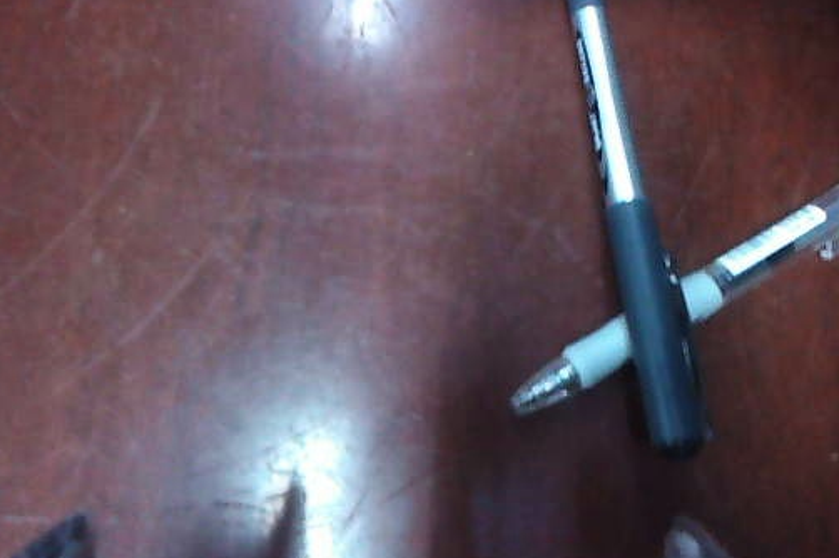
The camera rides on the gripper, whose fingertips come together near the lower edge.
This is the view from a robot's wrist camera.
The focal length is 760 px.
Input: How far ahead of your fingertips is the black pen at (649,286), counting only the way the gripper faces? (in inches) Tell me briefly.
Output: 3.3in in the pointing direction.
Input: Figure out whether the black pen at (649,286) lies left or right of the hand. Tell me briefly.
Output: That's right.
